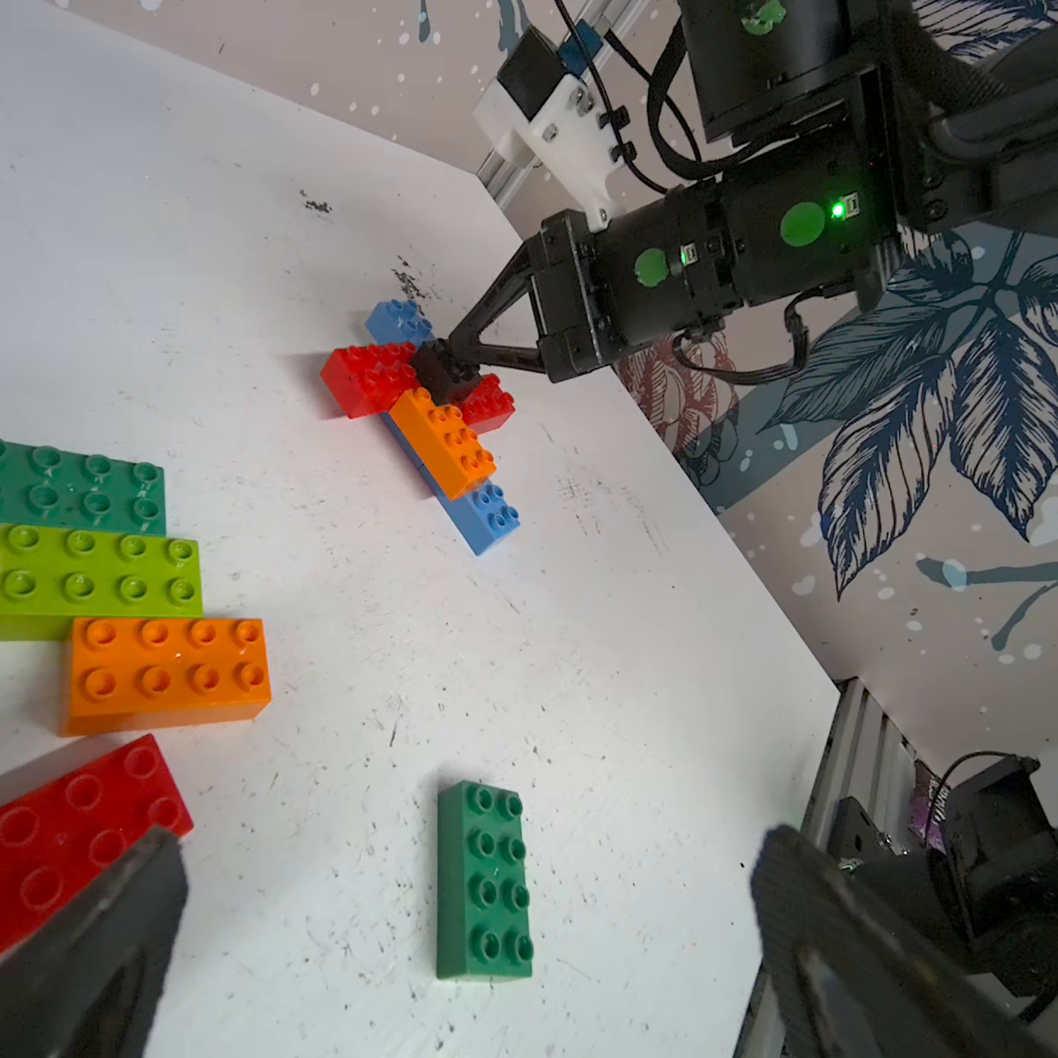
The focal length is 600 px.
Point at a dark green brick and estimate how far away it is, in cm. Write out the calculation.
Position in the image: (485, 949)
Opposite edges: (438, 880), (525, 880)
Apparent size = 525 − 438 = 87 px
Actual size ≈ 3.5 cm
Distance from the camera = focal length × actual size ÷ apparent size = 600 × 3.5 ÷ 87 = 24.1 cm
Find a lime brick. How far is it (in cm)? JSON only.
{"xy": [62, 575], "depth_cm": 20.0}
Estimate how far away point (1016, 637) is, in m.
0.56
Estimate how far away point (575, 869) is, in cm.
29.0
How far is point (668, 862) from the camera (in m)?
0.33
